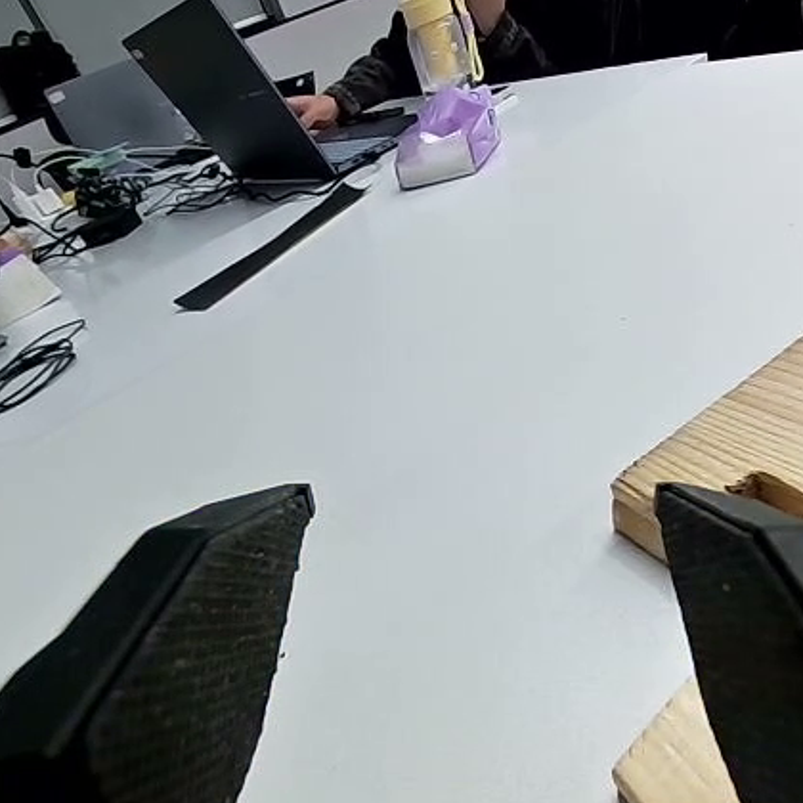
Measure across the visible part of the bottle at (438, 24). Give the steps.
Actual size ≈ 8.3 cm
Endpoints: (408, 32), (469, 17)
Apparent size = sqrt((469 - 408)^2 + (32 - 17)^2) = 63 px
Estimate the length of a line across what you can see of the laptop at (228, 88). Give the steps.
Actual size ≈ 33.8 cm
Endpoints: (134, 32), (359, 168)
Apparent size = sqrt((359 - 134)^2 + (168 - 32)^2) = 263 px
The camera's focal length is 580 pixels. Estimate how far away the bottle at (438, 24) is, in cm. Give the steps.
Depth = focal length * actual size / apparent size = 580 * 8.3 / 63 = 76.4 cm
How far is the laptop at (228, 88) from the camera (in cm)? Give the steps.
Depth = focal length * actual size / apparent size = 580 * 33.8 / 263 = 74.5 cm
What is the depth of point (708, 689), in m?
0.08
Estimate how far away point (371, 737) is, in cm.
18.4
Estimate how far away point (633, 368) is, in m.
0.29
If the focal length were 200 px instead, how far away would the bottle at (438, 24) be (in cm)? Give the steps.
Depth = focal length * actual size / apparent size = 200 * 8.3 / 63 = 26.3 cm
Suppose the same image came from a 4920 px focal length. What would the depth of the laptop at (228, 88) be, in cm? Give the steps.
Depth = focal length * actual size / apparent size = 4920 * 33.8 / 263 = 632.3 cm
